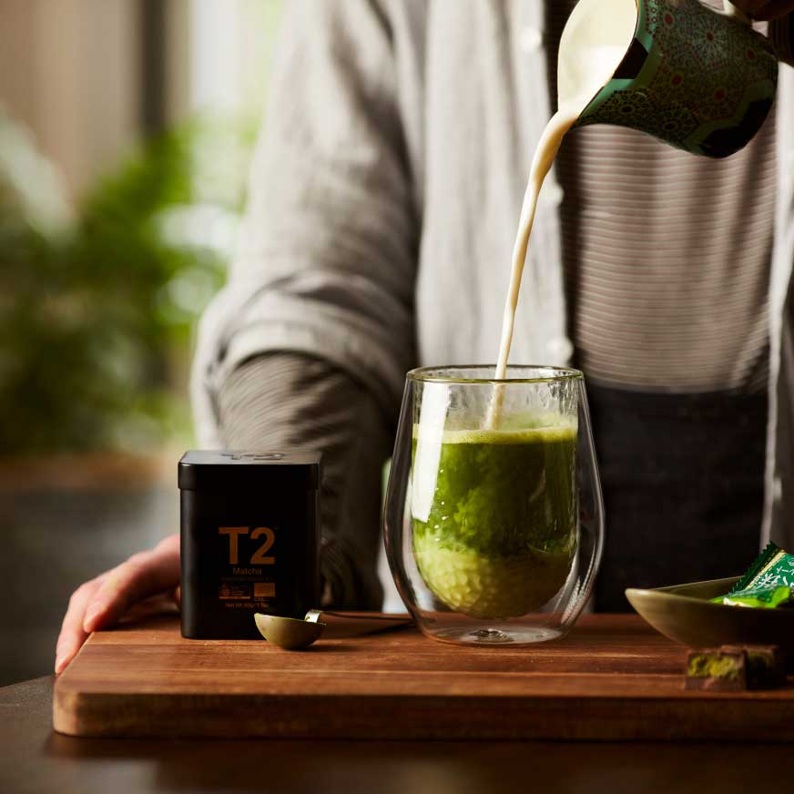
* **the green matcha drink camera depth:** 73.7cm
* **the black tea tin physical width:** 5.8cm
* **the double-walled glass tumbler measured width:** 8.8cm
